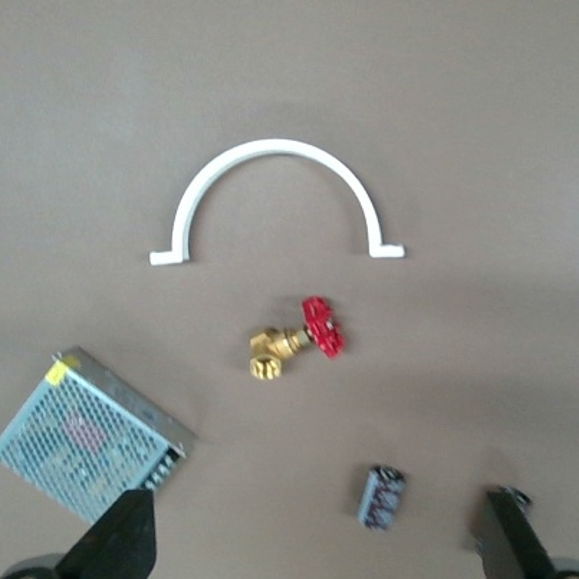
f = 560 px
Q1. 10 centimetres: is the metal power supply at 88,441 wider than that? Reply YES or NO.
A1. YES

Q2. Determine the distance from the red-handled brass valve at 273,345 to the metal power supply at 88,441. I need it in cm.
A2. 17.1 centimetres

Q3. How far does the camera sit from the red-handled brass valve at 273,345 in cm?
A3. 44.1 centimetres

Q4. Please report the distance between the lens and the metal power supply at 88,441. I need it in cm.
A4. 44.8 centimetres

